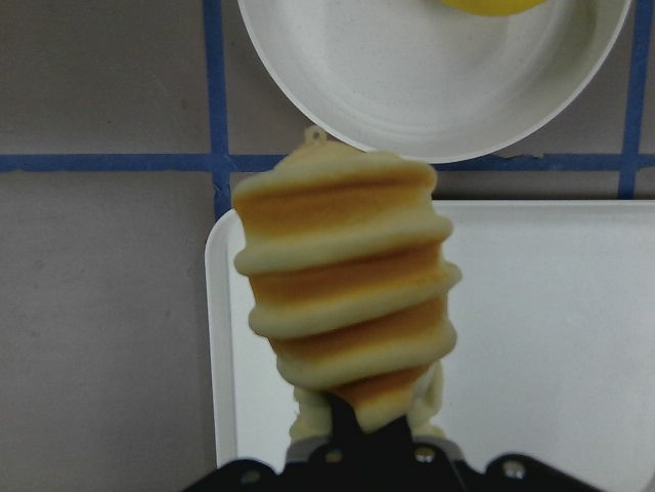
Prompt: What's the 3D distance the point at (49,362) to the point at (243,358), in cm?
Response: 12.1cm

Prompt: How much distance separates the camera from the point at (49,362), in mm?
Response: 295mm

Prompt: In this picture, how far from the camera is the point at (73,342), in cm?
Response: 29.3cm

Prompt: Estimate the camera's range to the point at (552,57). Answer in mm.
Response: 252mm

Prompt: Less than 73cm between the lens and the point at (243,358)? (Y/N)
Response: Y

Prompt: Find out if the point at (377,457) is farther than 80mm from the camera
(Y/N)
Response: Y

